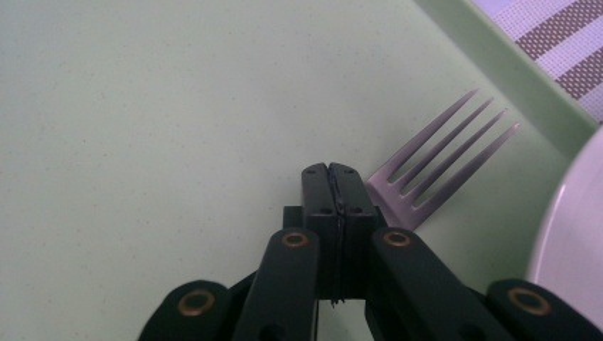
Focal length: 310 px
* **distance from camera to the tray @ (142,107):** 13.0cm.
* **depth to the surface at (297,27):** 13.7cm.
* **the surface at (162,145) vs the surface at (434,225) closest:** The surface at (434,225).
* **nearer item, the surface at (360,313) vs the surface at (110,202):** The surface at (360,313).
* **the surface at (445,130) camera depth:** 12.2cm.
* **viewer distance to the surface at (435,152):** 11.7cm.
